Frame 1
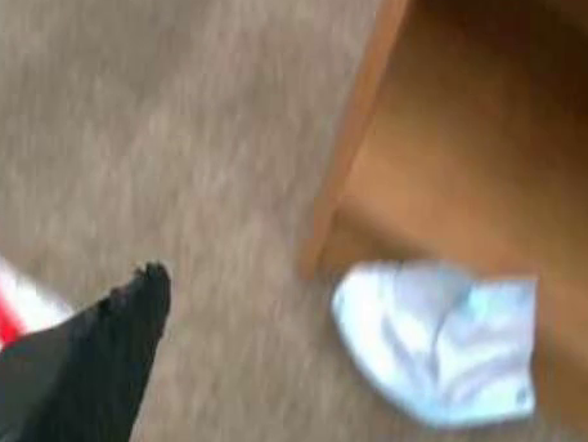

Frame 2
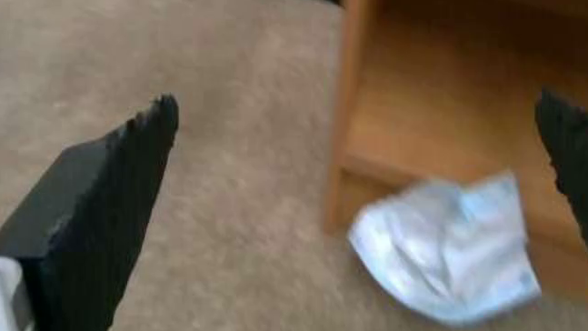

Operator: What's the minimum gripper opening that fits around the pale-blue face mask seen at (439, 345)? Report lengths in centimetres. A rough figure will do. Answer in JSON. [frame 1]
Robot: {"result_cm": 12}
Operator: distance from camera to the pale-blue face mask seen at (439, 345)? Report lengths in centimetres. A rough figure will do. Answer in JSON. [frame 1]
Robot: {"result_cm": 41}
